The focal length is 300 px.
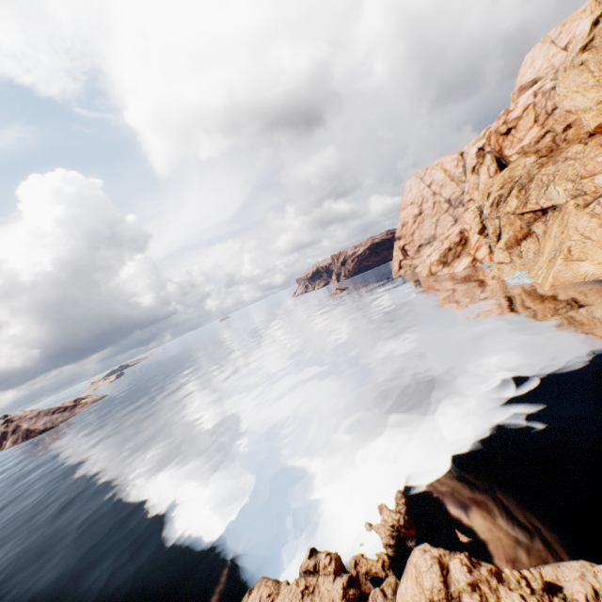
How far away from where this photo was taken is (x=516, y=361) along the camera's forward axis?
925 inches

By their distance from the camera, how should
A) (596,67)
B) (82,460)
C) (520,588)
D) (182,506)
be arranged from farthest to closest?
(82,460) → (596,67) → (182,506) → (520,588)

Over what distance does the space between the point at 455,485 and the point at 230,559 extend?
1316cm

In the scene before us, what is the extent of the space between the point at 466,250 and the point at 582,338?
45637mm

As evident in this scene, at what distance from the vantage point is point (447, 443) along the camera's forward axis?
1844 cm

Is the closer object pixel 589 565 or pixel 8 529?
pixel 589 565

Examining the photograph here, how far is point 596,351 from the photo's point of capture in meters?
20.6

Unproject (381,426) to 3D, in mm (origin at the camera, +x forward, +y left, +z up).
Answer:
(22969, -6137, -9582)

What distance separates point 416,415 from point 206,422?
29.4 metres

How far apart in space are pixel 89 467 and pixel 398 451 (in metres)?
46.8

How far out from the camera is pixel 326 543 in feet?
50.9

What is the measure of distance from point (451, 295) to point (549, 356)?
27068 mm

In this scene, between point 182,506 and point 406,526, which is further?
point 182,506

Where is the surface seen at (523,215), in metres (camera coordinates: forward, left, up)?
(42.97, -31.76, 12.15)

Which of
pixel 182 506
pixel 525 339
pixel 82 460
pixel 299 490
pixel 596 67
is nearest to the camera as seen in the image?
pixel 299 490

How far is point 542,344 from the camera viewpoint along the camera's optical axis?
24.2m

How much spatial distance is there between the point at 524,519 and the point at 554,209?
42178 millimetres

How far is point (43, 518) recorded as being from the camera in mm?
33812

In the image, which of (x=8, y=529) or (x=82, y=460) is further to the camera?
(x=82, y=460)

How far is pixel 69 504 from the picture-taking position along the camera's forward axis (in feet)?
113

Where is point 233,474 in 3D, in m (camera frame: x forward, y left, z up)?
(25.52, 5.70, -14.71)

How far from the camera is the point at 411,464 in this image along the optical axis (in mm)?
18109

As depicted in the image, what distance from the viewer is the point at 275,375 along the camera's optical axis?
1889 inches
